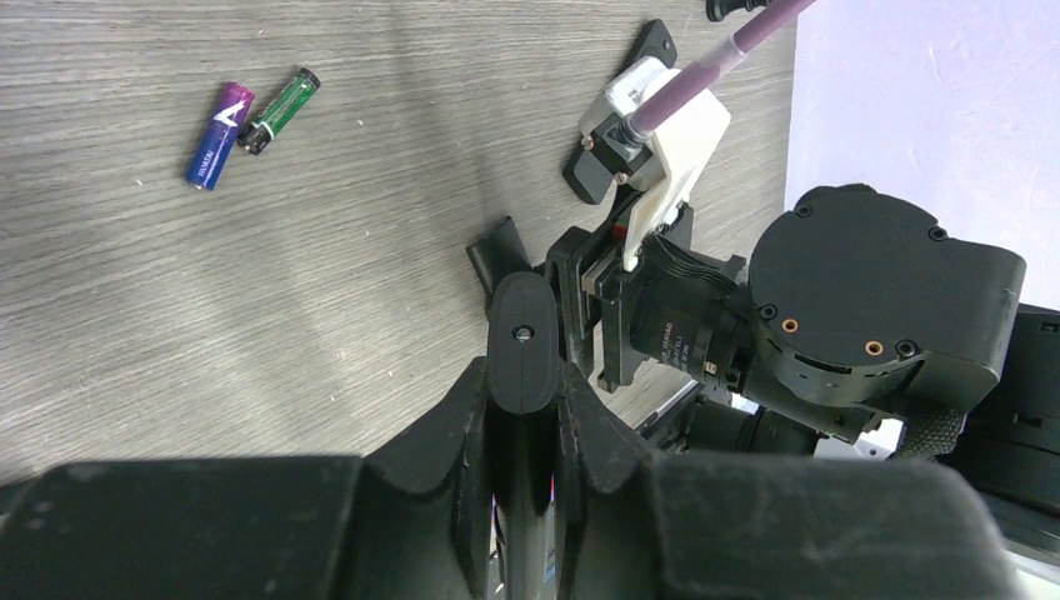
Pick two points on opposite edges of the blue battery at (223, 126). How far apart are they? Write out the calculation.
Actual size: about 4.4 cm
Edges: (197, 188), (241, 86)
Size in pixels = sqrt((241 - 197)^2 + (188 - 86)^2) = 111 px
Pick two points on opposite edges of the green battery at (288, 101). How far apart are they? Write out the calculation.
Actual size: about 4.3 cm
Edges: (245, 148), (313, 75)
Size in pixels = sqrt((313 - 245)^2 + (148 - 75)^2) = 100 px
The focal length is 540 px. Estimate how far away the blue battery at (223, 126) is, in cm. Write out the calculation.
Depth = focal length * actual size / size in pixels = 540 * 4.4 / 111 = 21.4 cm
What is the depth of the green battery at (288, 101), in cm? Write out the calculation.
Depth = focal length * actual size / size in pixels = 540 * 4.3 / 100 = 23.2 cm
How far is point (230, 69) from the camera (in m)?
0.214
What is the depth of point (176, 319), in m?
0.217
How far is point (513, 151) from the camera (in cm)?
33.5
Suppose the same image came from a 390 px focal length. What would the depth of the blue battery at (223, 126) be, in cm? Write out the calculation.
Depth = focal length * actual size / size in pixels = 390 * 4.4 / 111 = 15.5 cm
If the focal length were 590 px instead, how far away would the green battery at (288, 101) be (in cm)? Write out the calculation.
Depth = focal length * actual size / size in pixels = 590 * 4.3 / 100 = 25.4 cm
